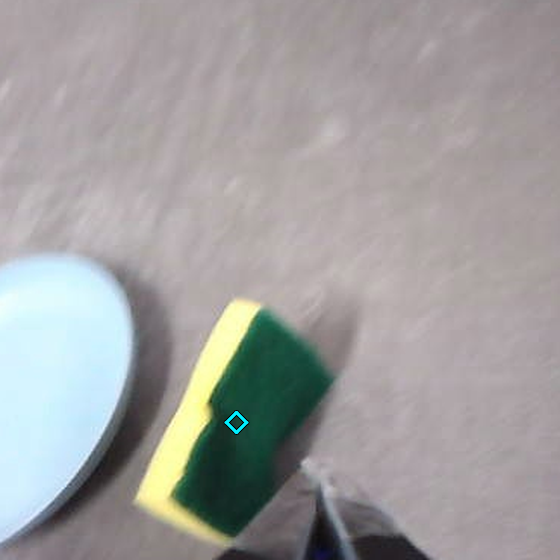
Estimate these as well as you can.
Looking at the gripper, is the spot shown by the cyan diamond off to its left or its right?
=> Left.
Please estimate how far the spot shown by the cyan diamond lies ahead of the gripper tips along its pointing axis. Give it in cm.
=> About 16.2 centimetres, forward only.
